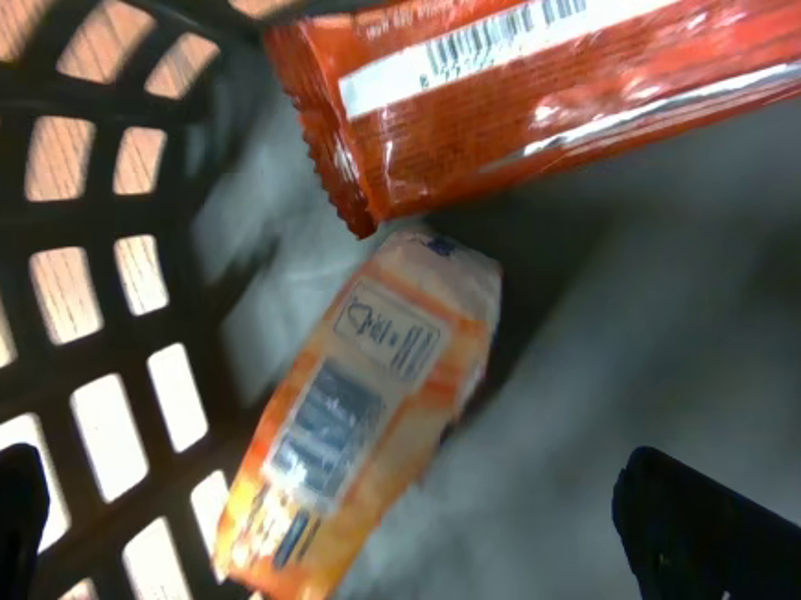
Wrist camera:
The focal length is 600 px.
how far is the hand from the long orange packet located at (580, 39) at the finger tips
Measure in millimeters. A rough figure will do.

92

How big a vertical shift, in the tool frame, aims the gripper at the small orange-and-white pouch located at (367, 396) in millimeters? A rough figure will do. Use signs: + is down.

-4

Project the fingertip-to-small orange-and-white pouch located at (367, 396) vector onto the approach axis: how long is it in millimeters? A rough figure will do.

17

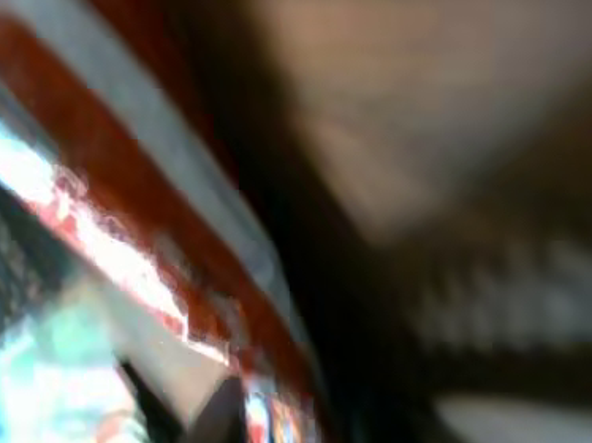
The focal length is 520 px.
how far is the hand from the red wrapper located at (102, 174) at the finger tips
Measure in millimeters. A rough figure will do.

53

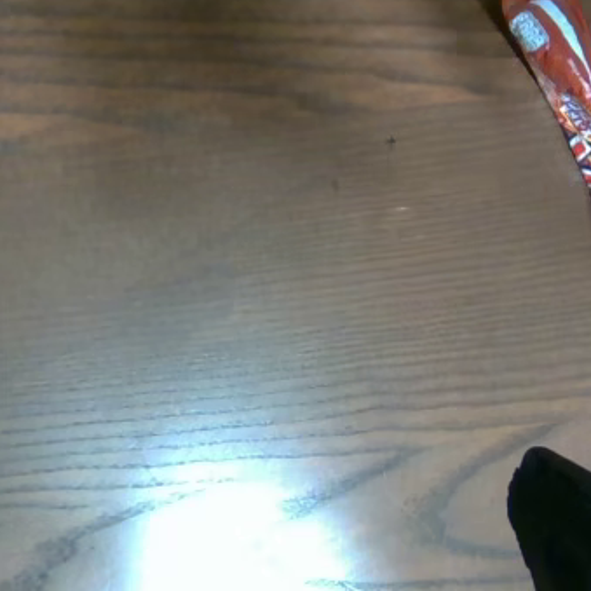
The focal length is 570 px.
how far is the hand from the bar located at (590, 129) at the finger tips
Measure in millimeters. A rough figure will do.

305

